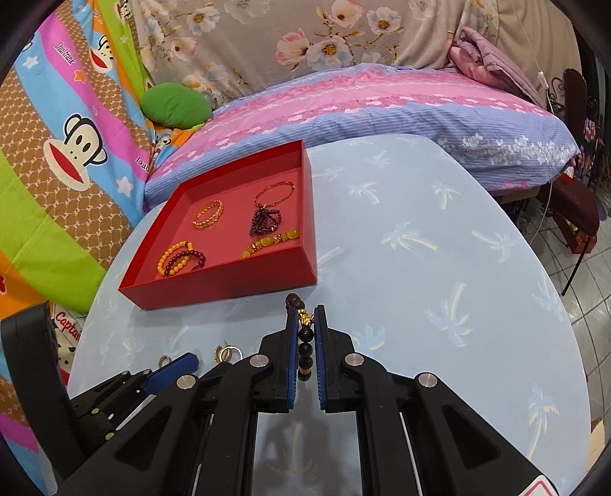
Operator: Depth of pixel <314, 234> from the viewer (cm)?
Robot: 24.5
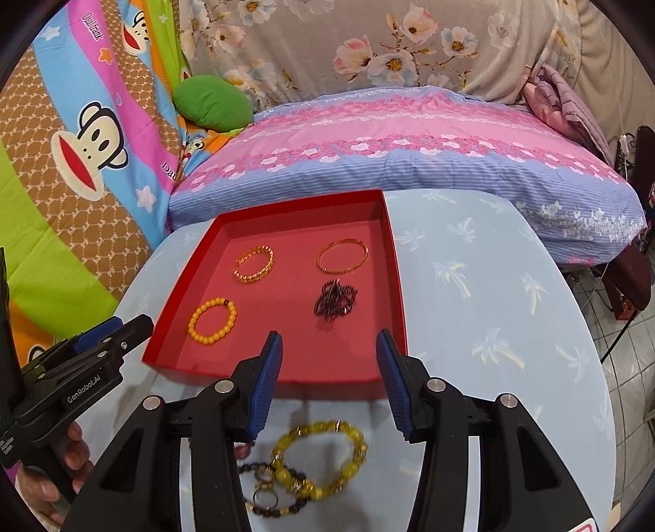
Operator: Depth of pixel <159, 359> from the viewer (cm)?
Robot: 21.1
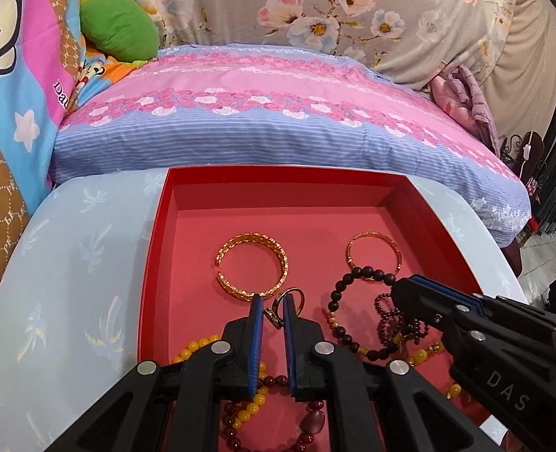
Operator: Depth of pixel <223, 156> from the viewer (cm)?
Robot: 31.8
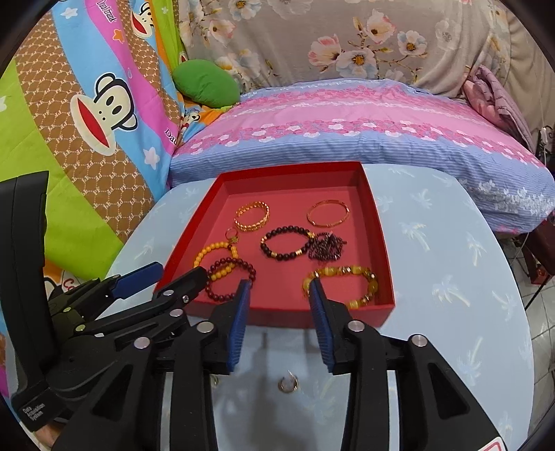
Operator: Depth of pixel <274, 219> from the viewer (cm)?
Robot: 32.1
